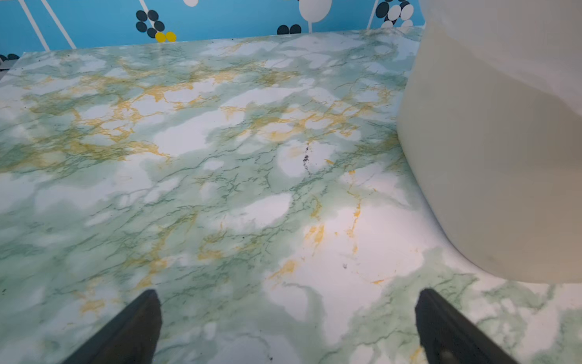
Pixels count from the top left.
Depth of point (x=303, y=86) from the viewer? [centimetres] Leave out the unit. 32.2
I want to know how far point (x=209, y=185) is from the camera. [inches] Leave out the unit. 8.8
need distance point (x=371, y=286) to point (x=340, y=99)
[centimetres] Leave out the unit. 20.1
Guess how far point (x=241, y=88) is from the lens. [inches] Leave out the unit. 12.2
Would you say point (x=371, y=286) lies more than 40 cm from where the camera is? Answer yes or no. No
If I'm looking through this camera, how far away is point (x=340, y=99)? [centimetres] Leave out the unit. 31.0
